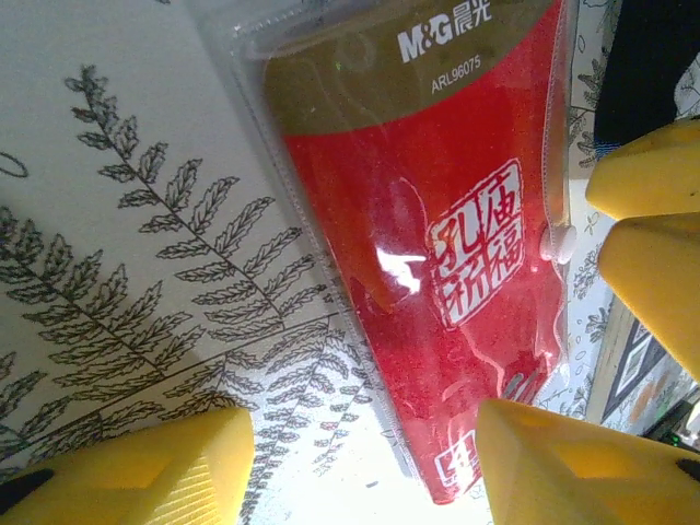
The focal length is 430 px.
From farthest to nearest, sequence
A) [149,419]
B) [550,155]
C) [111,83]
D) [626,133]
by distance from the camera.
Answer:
[626,133] → [550,155] → [149,419] → [111,83]

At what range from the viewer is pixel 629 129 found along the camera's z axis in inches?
5.72

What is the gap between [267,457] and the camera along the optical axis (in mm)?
100

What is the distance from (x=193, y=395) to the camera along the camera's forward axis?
0.082m

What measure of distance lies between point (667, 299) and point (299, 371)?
3.25 inches

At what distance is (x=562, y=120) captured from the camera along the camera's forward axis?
12.0 centimetres

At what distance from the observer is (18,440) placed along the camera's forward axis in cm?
6.6

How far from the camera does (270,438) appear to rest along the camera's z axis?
0.099 meters

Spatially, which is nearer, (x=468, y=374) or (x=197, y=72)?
(x=197, y=72)

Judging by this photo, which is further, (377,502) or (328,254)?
(377,502)

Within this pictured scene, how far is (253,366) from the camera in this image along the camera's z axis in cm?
8.9

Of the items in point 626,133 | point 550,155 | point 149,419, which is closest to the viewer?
point 149,419

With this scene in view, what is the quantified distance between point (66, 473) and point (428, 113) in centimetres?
8.7

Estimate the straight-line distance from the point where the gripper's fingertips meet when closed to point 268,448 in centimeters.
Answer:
2.4

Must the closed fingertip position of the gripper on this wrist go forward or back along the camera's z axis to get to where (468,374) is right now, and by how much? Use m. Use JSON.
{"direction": "forward", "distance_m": 0.036}

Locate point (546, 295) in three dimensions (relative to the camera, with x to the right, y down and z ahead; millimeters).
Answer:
(66, 11, 145)

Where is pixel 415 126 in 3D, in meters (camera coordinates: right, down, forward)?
(0.012, -0.027, 0.084)

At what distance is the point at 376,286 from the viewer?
9.7 centimetres

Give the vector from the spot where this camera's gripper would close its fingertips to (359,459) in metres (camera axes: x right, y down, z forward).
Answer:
(0.000, 0.023, 0.030)

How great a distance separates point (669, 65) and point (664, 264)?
0.262ft

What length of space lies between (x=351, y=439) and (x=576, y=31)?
0.131 m

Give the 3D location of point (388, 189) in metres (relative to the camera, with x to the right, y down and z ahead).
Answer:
(0.007, -0.015, 0.087)

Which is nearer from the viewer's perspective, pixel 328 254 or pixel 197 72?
pixel 197 72

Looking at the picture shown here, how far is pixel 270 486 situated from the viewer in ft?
0.342

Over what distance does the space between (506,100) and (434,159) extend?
0.083 ft

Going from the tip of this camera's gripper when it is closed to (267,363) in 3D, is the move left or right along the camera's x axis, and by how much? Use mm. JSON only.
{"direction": "left", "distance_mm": 20}

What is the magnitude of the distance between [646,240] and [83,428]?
117mm
